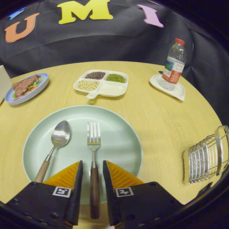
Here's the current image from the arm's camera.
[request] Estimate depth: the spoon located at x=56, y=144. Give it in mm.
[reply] I'd estimate 151mm.
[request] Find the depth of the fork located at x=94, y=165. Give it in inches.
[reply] 5.3in, roughly.
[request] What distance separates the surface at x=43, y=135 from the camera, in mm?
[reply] Roughly 161mm from the viewpoint.
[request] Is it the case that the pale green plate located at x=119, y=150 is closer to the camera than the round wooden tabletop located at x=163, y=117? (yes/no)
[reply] Yes
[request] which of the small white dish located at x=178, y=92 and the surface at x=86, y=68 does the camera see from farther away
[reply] The surface at x=86, y=68 is farther.
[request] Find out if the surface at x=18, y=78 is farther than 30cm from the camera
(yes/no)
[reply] Yes
